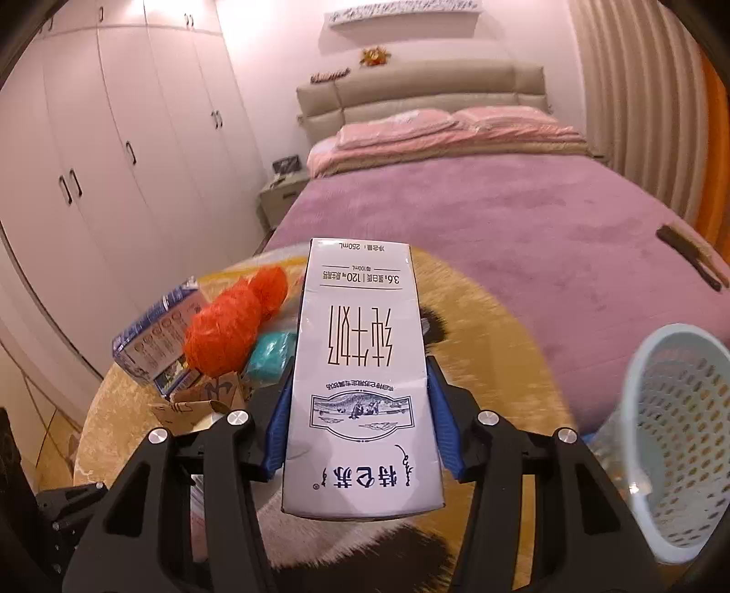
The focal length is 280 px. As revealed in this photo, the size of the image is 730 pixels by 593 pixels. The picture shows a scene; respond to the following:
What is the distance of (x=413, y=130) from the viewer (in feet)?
4.315

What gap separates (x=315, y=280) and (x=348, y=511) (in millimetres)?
96

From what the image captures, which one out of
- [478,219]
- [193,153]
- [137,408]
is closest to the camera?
[137,408]

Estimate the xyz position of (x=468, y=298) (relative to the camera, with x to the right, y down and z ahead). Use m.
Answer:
(0.095, 0.002, 0.246)

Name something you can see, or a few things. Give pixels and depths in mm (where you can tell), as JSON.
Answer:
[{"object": "blue-and-pink box", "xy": [155, 337], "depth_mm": 234}, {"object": "white milk carton", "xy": [360, 374], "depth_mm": 100}, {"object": "orange crumpled bag", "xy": [228, 328], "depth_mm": 218}, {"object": "teal wad", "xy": [269, 360], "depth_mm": 219}, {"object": "cardboard box", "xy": [196, 401]}, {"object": "bed", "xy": [502, 219], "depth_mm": 720}]

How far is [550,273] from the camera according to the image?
1.679 feet

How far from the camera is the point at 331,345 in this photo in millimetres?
106

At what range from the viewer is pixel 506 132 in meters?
1.206

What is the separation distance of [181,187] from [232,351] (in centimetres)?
149.1

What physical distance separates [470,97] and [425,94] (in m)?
0.322

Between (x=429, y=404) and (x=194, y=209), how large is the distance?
1.676 meters

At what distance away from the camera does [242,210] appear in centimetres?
182.7

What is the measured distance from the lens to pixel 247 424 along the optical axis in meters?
0.071

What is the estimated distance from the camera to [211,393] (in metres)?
0.208

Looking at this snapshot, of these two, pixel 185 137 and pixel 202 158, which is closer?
pixel 185 137

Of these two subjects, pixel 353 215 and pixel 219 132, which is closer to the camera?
pixel 353 215

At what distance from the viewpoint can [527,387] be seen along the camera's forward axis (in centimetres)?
16.9

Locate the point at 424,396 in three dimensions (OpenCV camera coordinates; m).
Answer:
(0.022, 0.037, 0.099)
